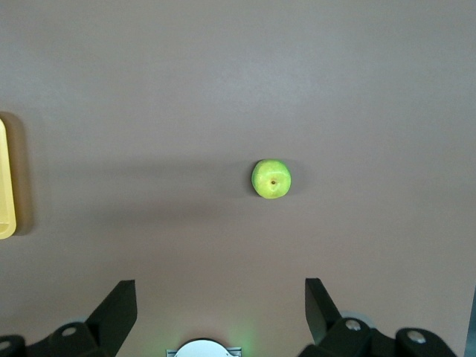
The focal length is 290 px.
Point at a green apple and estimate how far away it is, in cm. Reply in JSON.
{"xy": [271, 175], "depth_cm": 56.6}
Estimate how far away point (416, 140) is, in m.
0.619
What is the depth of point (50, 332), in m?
0.691
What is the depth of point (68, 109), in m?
0.578
